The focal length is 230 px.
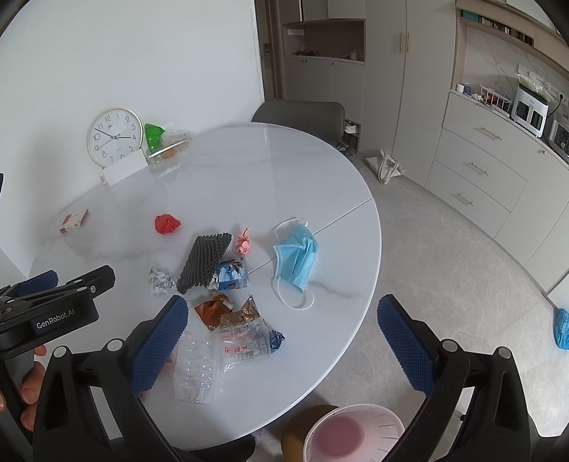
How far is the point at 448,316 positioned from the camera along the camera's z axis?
99.8 centimetres

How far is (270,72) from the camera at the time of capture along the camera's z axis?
2479mm

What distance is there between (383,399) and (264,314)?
89.0 centimetres

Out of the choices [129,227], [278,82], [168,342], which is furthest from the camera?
[278,82]

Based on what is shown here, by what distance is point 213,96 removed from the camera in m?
0.89

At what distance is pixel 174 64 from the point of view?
26.63 inches

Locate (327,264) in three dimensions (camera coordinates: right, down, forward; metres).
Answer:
(0.082, 0.065, 0.434)

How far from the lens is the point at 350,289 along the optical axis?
394 millimetres

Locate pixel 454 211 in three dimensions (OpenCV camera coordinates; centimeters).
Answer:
(144.6, -16.9, 155.2)

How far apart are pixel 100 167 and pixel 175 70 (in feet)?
1.70

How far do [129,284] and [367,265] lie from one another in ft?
1.68

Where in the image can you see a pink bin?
(352, 437)

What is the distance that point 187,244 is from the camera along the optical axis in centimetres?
49.1

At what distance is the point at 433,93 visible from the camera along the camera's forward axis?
47.34 inches

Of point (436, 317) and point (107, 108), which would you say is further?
point (436, 317)

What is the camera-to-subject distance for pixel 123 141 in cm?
70.9

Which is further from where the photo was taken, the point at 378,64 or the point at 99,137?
the point at 378,64

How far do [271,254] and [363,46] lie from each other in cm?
203.7
